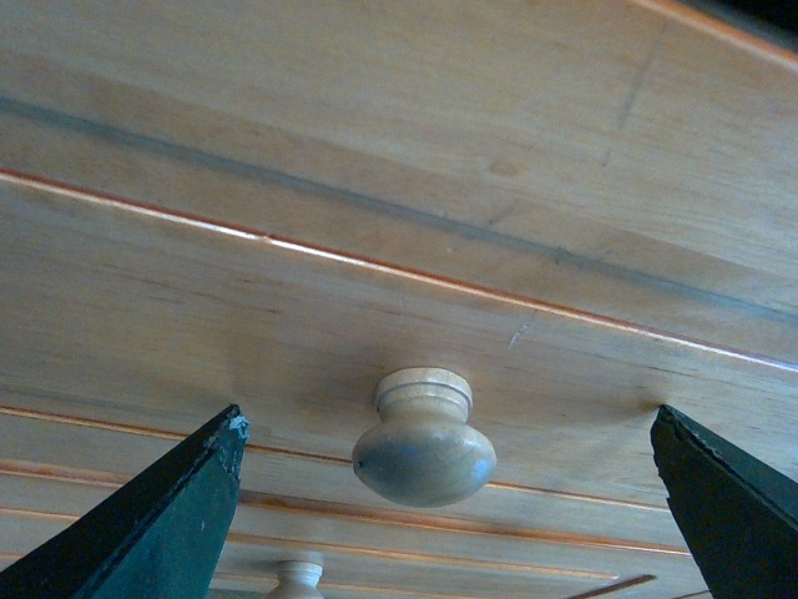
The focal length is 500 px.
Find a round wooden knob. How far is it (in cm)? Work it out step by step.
Location: (424, 448)
Edges: (406, 504), (455, 375)
Apparent size = √((455 - 406)² + (504 - 375)²) = 138 px
Actual size ≈ 2.4 cm
Distance from the camera = focal length · actual size / apparent size = 500 · 2.4 / 138 = 8.7 cm
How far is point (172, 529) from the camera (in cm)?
7.5
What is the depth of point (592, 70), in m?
0.050
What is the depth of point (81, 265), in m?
0.073
